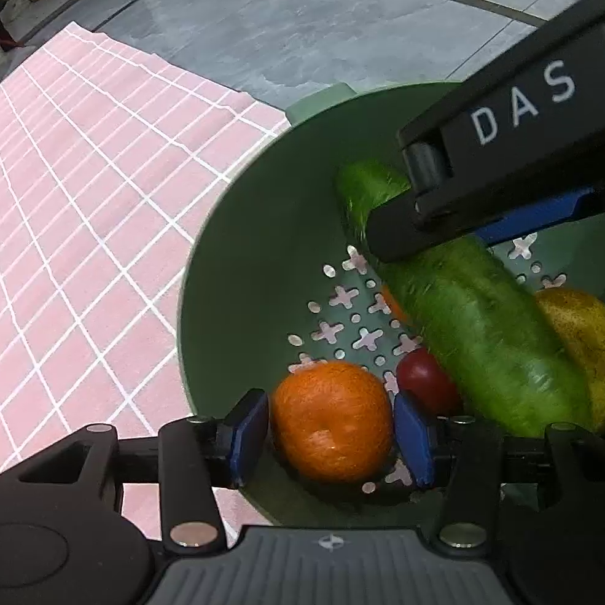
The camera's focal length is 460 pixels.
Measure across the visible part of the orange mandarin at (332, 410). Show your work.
Real size ≈ 4.1 cm
Opposite edges: (332, 360), (332, 484)
Size in the image = 484 − 360 = 124 px
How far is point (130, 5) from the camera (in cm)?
159.4
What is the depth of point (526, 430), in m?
0.105
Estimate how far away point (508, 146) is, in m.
0.064
